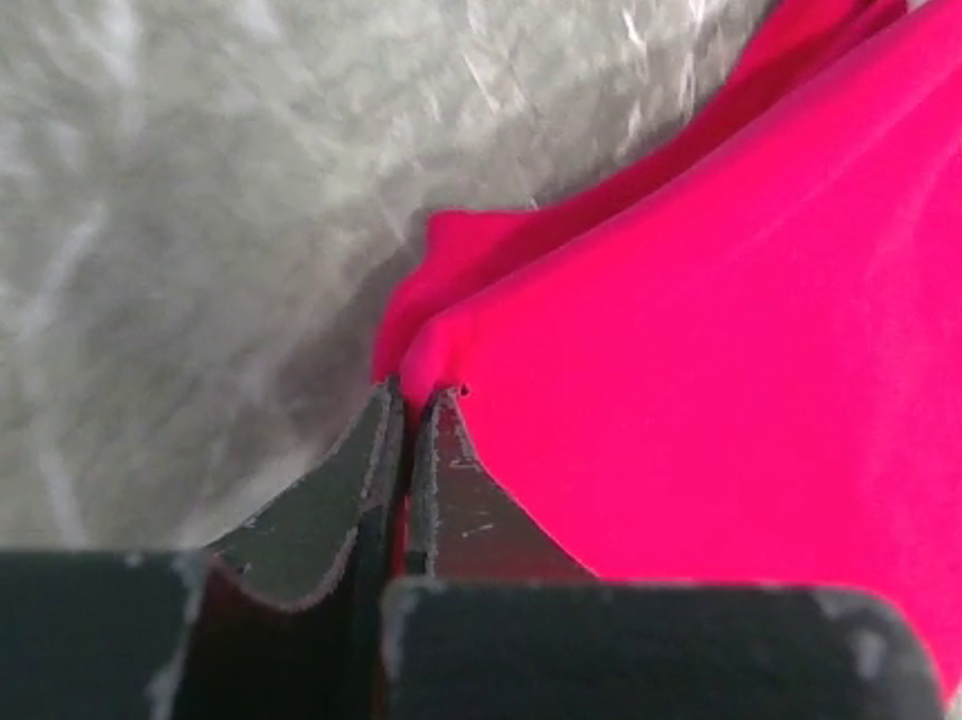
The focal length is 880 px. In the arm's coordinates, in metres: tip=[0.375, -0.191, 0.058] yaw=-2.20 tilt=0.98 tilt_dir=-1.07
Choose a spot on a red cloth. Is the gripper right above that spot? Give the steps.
Red cloth: pixel (732, 361)
Where the gripper would land: (309, 380)
Gap right in the image ≈ 0.118 m
Gap up in the image ≈ 0.001 m
Image right, in the arm's axes = (cos(yaw), sin(yaw)) = (cos(-2.20), sin(-2.20)) = (-0.589, -0.808)
Image up, in the arm's axes = (-sin(yaw), cos(yaw)) = (0.808, -0.589)
Move = gap right × image right + gap up × image up = 0.118 × (-0.589, -0.808) + 0.001 × (0.808, -0.589) = (-0.069, -0.096) m
New position = tip + move = (0.375, -0.191) + (-0.069, -0.096) = (0.306, -0.287) m
Distance to move = √((-0.069)² + (-0.096)²) = 0.118 m
Lined up (within 0.02 m)? 0.118 ≥ 0.02, so no
